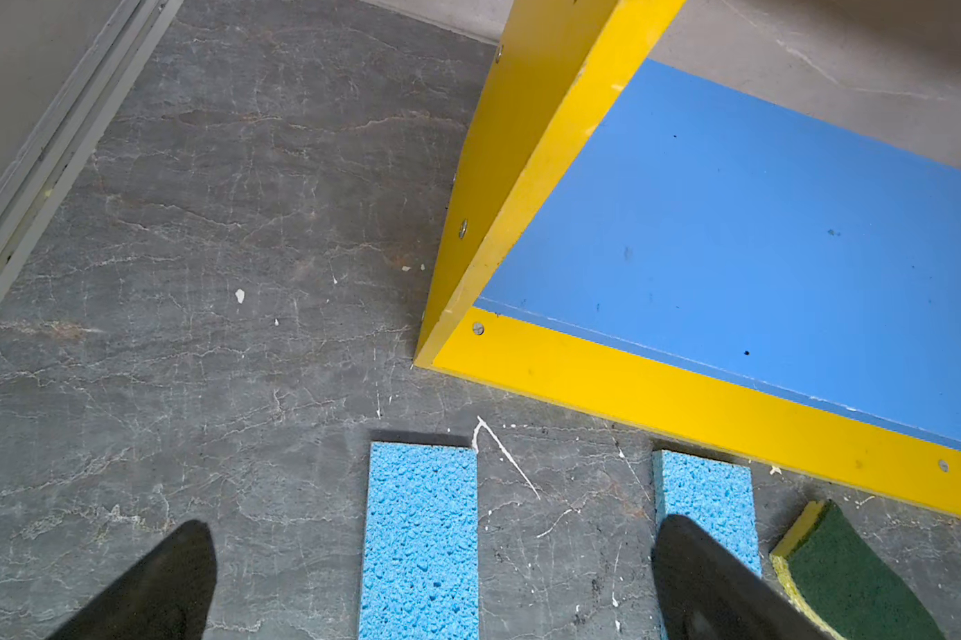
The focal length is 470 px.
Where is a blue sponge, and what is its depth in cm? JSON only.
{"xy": [421, 532], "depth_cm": 30.8}
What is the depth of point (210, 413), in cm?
32.2
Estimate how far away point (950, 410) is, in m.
0.26
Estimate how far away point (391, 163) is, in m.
0.42
